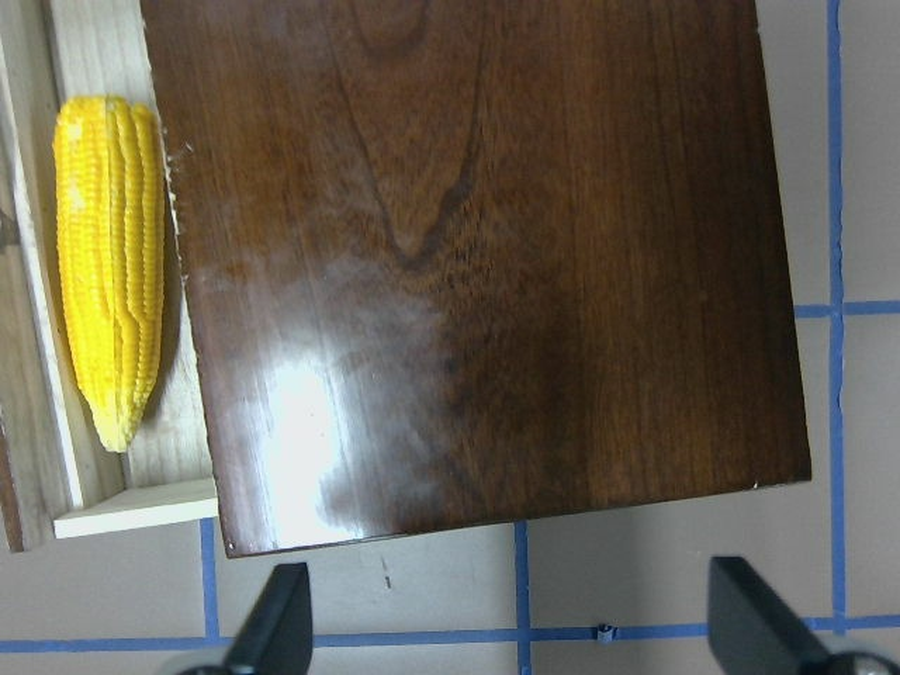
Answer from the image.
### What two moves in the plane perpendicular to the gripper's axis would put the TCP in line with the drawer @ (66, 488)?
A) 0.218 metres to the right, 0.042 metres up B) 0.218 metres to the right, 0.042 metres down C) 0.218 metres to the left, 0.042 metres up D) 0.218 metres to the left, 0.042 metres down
D

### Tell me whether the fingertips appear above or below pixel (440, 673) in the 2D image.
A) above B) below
A

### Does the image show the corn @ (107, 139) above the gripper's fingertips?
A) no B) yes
B

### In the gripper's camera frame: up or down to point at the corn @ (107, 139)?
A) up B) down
A

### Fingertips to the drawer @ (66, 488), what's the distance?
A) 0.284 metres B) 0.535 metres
A

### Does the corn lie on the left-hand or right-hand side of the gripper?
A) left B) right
A

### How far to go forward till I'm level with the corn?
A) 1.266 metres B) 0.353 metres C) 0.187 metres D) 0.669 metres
C

